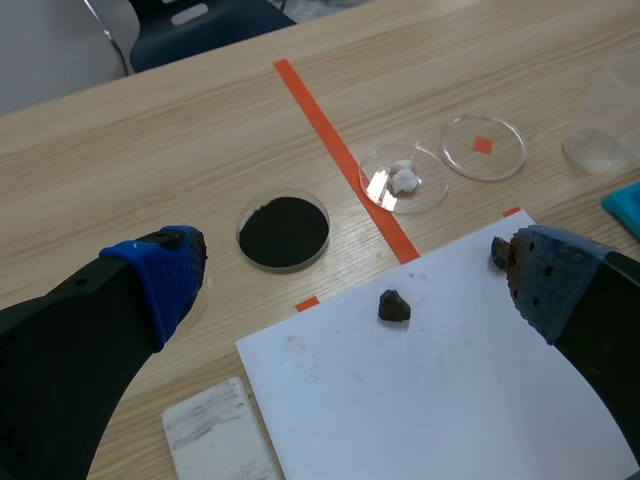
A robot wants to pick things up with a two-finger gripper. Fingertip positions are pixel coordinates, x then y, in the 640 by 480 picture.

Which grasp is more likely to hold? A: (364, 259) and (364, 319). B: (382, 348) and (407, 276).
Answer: B

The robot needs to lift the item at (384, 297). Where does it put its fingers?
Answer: [[366, 299], [422, 320]]

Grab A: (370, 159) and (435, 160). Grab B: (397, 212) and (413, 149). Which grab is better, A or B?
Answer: B

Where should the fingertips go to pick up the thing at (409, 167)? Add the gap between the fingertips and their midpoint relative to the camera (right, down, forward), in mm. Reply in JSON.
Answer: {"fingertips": [[396, 150], [412, 210]], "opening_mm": 78, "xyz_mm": [81, -68, 396]}

